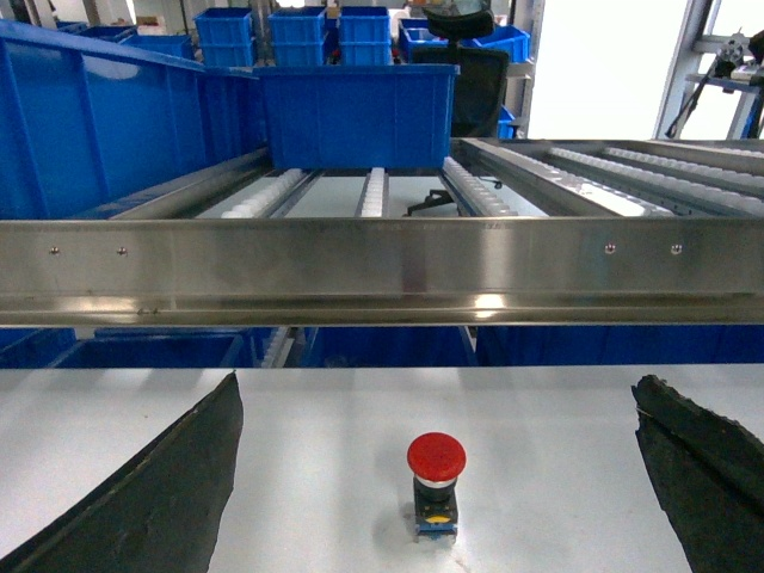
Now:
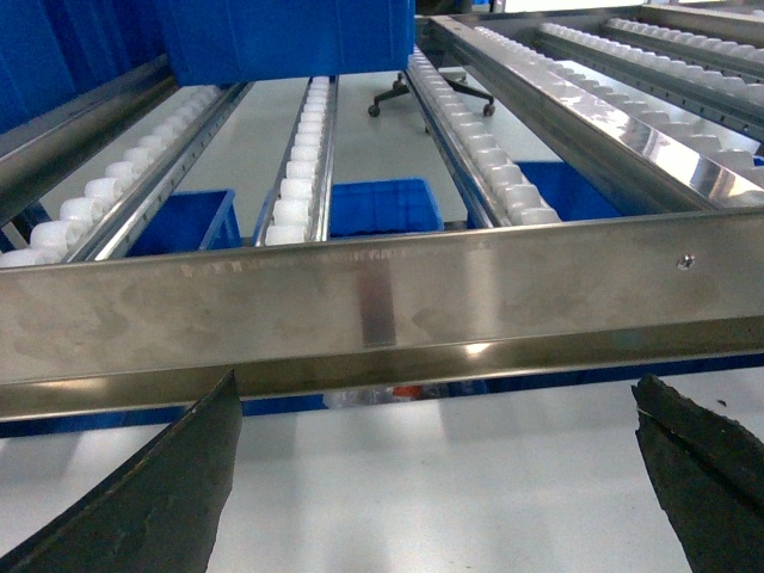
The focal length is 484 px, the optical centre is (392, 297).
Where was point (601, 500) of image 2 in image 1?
[571, 426]
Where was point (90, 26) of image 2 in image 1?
[221, 122]
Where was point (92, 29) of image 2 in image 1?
[222, 124]
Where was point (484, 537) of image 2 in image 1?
[485, 440]
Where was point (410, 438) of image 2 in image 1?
[435, 385]
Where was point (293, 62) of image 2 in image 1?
[359, 154]
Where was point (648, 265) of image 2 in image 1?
[588, 244]
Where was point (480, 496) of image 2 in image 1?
[484, 418]
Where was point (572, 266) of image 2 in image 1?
[541, 240]
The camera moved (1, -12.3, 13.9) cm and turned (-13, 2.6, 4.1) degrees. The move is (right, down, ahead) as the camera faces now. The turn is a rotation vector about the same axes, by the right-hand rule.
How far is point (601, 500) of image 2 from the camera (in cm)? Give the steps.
In image 1: (571, 426)
Lens distortion: small
With the camera's turn undone = (571, 426) rotated by (13, -2.6, -4.1) degrees = (546, 301)
Shift in y = 301 − 500 = -199 px
Pixels from centre = 301 − 297 = 4 px
Depth = (focal length × move down − pixels from centre × move ahead) / shift = (484 × (-12.3) − 4 × 13.9) / (-199) = (-5953.2 − 55.6) / (-199) = -6008.8 / (-199) = 30.2 cm
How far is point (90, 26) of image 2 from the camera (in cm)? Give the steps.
In image 1: (221, 122)
Lens distortion: small
With the camera's turn undone = (221, 122) rotated by (13, -2.6, -4.1) degrees = (156, -5)
Shift in x = 156 − 90 = 66 px
Pixels from centre = 156 − 392 = -236 px
Depth = (focal length × move right − pixels from centre × move ahead) / shift = (484 × 1 − (-236) × 13.9) / 66 = (484 − (-3280.4)) / 66 = 3764.4 / 66 = 57.0 cm
